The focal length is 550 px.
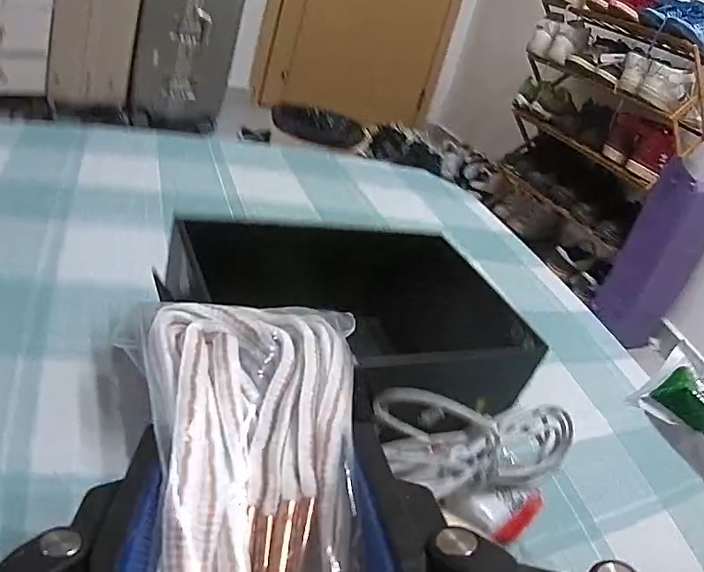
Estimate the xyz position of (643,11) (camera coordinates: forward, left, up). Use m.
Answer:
(1.265, -0.877, 0.781)

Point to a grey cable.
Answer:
(477, 436)

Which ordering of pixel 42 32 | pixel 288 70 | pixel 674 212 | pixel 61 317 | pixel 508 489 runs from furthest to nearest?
pixel 288 70, pixel 42 32, pixel 674 212, pixel 61 317, pixel 508 489

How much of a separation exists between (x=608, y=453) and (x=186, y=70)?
1.791m

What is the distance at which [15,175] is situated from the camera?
0.402 meters

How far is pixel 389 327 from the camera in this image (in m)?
0.373

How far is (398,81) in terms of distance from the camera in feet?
8.502

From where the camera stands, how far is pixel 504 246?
58.9 cm

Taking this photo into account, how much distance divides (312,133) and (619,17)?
1018 mm

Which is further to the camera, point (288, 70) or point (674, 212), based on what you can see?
point (288, 70)

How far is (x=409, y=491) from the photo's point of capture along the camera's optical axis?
96 millimetres

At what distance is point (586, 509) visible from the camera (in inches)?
11.27

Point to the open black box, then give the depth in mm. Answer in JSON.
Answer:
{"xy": [353, 294], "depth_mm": 353}

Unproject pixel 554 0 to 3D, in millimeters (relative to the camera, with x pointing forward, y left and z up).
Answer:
(1601, -733, 970)

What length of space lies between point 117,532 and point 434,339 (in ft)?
0.947

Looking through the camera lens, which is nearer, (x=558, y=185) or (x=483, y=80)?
(x=558, y=185)

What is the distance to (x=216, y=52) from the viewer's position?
5.680 feet

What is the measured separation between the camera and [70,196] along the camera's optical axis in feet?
1.308

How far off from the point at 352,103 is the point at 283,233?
2.433m
